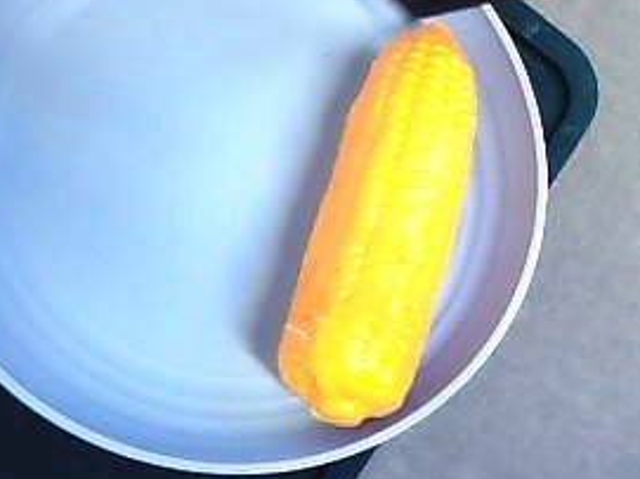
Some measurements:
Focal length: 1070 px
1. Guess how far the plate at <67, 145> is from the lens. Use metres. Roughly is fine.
The camera depth at the plate at <67, 145> is 0.37 metres.
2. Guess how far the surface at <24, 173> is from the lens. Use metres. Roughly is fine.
The camera depth at the surface at <24, 173> is 0.36 metres.
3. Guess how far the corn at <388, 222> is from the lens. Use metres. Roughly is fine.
The camera depth at the corn at <388, 222> is 0.34 metres.
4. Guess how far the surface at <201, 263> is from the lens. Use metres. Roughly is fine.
The camera depth at the surface at <201, 263> is 0.37 metres.
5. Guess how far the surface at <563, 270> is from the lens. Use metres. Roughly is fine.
The camera depth at the surface at <563, 270> is 0.39 metres.
